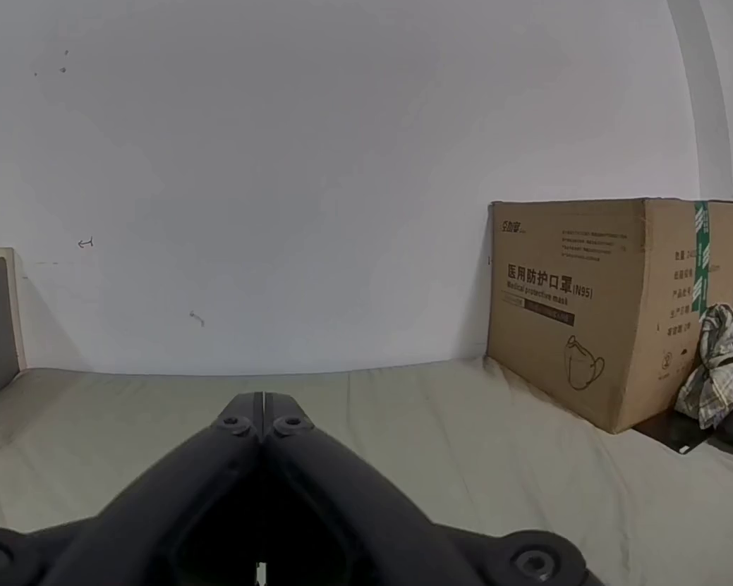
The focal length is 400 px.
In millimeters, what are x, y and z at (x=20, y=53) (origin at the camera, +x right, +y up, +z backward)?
(-1044, 726, -740)

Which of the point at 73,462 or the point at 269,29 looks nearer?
the point at 73,462

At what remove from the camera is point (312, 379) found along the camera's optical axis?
1131 millimetres

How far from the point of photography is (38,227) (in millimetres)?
884

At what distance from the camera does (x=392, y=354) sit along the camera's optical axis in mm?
1258

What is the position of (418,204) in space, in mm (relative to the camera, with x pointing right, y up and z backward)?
(160, 259, -1191)

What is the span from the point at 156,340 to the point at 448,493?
87.8 cm

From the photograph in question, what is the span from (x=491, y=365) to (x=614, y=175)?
0.918m

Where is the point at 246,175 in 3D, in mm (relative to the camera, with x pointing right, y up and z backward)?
(-327, 324, -1036)

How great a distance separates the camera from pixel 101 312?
991 millimetres

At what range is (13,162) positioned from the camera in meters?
0.816

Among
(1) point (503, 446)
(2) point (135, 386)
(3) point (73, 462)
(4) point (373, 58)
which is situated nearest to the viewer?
(3) point (73, 462)

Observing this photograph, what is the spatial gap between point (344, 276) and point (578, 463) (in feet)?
2.573

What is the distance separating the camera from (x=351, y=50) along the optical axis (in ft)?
3.433

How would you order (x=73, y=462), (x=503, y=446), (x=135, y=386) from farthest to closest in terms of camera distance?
(x=135, y=386)
(x=503, y=446)
(x=73, y=462)

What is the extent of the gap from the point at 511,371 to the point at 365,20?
1152 millimetres

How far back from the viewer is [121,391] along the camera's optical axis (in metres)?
0.916

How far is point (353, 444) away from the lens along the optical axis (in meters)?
0.794

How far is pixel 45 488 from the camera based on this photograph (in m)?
0.484

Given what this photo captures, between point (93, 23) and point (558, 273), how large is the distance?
1517 mm

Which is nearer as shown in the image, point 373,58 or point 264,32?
point 264,32

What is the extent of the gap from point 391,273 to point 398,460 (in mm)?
597
